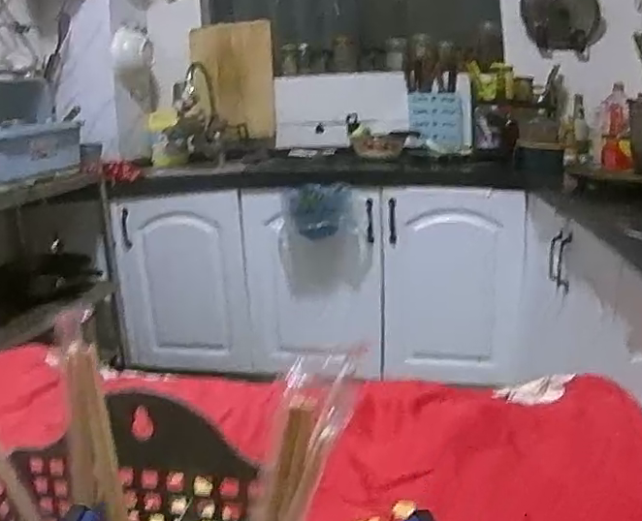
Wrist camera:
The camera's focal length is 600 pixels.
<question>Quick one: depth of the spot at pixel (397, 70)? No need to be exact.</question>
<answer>around 215 centimetres</answer>
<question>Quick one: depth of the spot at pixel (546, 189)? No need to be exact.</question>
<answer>around 132 centimetres</answer>
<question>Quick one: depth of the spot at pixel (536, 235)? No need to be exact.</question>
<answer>around 149 centimetres</answer>
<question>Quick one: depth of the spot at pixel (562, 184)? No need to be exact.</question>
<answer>around 129 centimetres</answer>
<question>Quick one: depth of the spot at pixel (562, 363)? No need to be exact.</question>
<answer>around 114 centimetres</answer>
